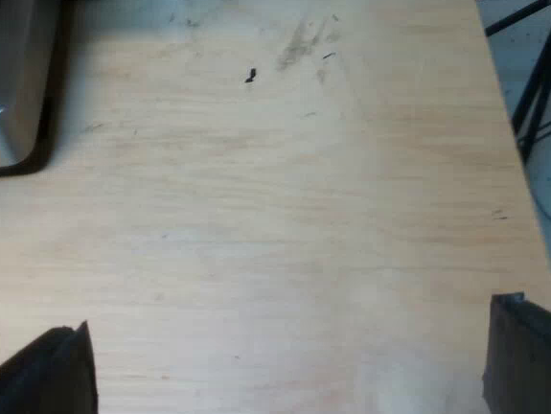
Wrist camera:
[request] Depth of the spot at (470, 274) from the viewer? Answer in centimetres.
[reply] ~31.6 centimetres
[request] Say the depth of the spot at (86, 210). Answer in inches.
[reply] ~13.8 inches
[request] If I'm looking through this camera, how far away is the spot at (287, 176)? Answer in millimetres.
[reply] ~355 millimetres
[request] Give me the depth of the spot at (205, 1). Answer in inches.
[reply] ~17.3 inches
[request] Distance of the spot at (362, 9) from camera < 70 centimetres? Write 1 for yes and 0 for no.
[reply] 1
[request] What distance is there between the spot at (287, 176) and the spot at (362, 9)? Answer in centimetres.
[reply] ~15.2 centimetres
